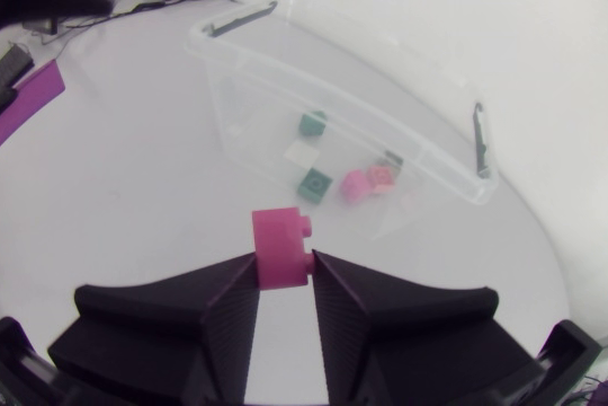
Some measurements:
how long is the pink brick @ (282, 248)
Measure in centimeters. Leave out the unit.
3.0
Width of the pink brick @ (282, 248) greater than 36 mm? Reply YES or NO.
NO
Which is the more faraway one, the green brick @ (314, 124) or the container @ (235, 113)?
container
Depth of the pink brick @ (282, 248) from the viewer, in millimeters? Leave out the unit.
96
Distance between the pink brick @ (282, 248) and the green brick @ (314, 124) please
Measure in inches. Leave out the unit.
5.0
